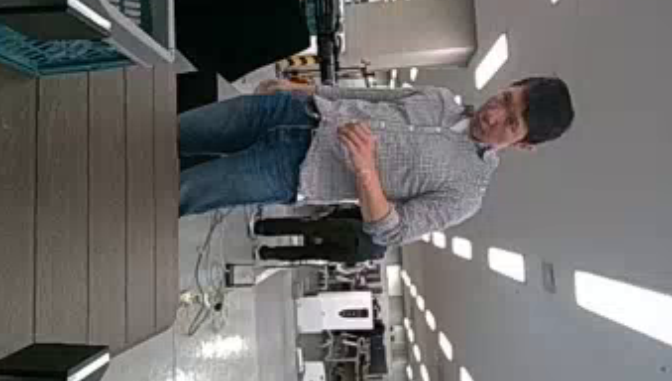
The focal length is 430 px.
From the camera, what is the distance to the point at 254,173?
129.7 cm

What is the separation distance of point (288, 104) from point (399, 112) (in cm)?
34.2

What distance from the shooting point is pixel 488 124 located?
1238 mm

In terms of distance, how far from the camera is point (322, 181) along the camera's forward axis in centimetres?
130.5

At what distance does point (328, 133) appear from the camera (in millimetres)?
1282

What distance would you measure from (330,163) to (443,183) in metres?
0.34

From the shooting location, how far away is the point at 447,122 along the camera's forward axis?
1.32m

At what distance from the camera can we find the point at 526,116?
3.899ft

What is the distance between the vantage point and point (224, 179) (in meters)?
1.30

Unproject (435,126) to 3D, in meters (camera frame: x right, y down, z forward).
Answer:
(0.297, -0.195, 1.311)

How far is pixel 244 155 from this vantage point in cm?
130.7

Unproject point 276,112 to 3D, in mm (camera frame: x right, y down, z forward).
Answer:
(-185, -243, 1324)

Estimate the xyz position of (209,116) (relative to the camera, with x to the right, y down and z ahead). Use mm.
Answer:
(-408, -239, 1362)

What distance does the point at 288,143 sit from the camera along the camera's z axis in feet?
4.26

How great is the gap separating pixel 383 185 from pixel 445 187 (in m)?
0.18
